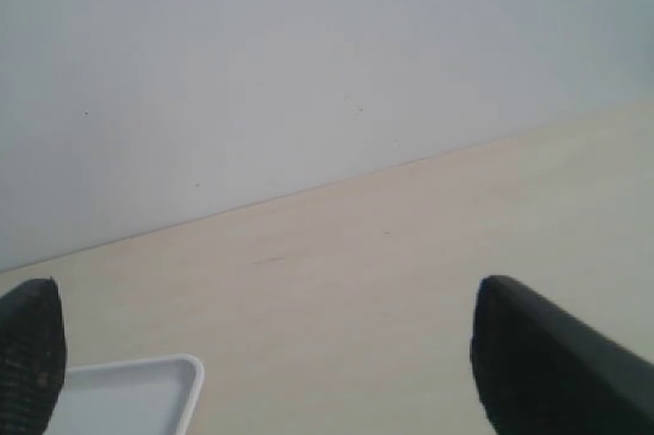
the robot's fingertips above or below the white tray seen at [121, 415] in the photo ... Above.
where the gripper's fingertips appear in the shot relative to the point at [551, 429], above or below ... Above.
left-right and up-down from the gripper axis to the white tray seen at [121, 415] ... Left by 4 inches / down by 10 inches.
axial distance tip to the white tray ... 10 inches.
